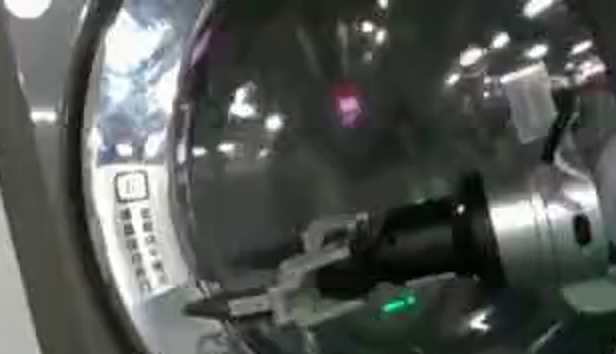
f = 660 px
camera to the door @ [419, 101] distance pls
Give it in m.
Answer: 0.531 meters
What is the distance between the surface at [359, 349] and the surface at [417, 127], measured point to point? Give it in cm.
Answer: 17.8 centimeters
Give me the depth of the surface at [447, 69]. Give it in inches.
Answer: 21.0 inches
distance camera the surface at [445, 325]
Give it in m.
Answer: 0.511 meters
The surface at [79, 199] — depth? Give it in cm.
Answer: 49.1 centimeters
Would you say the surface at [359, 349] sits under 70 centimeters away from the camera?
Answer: yes
